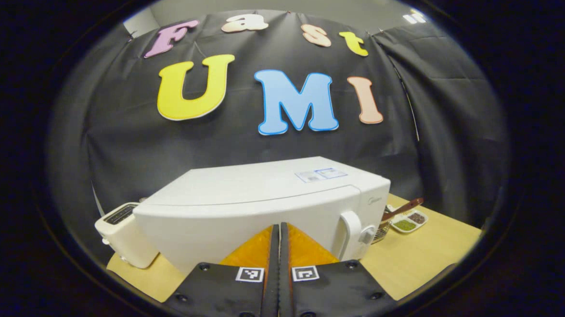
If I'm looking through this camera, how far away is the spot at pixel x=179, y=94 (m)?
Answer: 0.458
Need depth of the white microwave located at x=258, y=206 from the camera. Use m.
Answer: 0.169
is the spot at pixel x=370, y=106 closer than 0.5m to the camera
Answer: no
